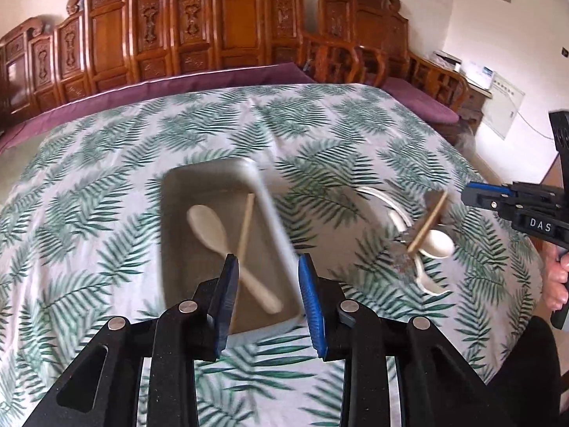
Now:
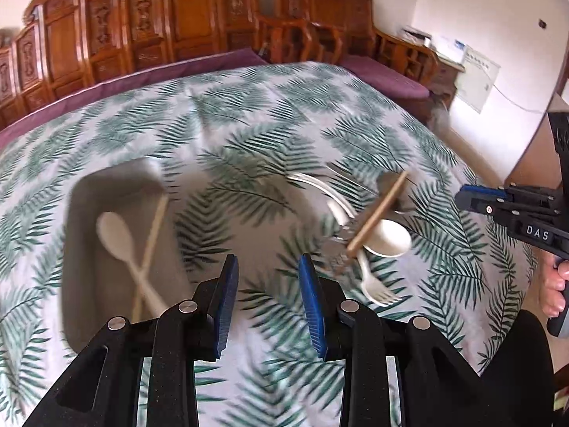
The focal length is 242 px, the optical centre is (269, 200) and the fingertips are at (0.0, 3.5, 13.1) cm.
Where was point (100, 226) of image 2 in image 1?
[192, 218]
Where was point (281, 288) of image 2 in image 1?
[359, 279]
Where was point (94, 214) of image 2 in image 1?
[183, 206]
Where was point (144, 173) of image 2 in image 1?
[236, 172]
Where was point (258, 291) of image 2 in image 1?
[340, 281]
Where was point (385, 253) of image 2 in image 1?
[435, 255]
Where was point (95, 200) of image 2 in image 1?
[183, 193]
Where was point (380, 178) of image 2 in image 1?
[426, 196]
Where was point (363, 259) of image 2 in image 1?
[418, 260]
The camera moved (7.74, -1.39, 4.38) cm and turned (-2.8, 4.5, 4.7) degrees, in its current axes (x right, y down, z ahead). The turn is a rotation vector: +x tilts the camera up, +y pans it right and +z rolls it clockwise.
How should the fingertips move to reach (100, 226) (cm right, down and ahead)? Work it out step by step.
Same point in image 1: (192, 218)
Lens distortion: too large to triangulate
Depth by eye ~ 22.0 cm
Right of the camera ~ -18.8 cm
Down from the camera ~ 2.9 cm
From the fingertips = (right, down, depth) - fingertips = (-18.8, 2.9, 22.0) - (0.0, 3.5, 13.1) = (-18.8, -0.6, 8.9) cm
Is that point where the fingertips would close? no
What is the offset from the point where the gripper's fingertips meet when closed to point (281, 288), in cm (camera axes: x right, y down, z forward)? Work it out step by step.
Same point in image 1: (359, 279)
Lens distortion: too large to triangulate
Depth by eye ~ 21.9 cm
Right of the camera ~ 1.2 cm
Down from the camera ~ 8.3 cm
From the fingertips = (right, down, depth) - fingertips = (1.2, 8.3, 21.9) - (0.0, 3.5, 13.1) = (1.2, 4.8, 8.8) cm
Is that point where the fingertips would close? no
